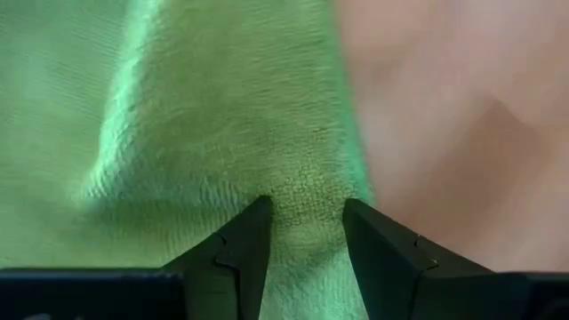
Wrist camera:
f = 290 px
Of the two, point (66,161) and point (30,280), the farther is point (66,161).
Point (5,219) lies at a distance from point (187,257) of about 3 inches.
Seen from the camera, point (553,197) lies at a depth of 4 inches.
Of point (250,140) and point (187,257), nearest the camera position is point (187,257).
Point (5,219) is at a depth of 4 inches.
